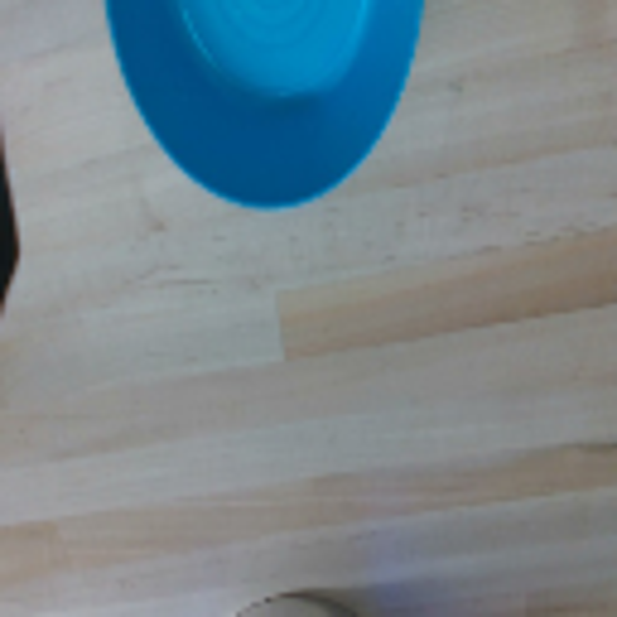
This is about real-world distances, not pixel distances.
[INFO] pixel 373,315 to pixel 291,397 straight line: 2.5 inches
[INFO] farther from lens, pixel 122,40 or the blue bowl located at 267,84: the blue bowl located at 267,84
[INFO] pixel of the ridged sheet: not in frame
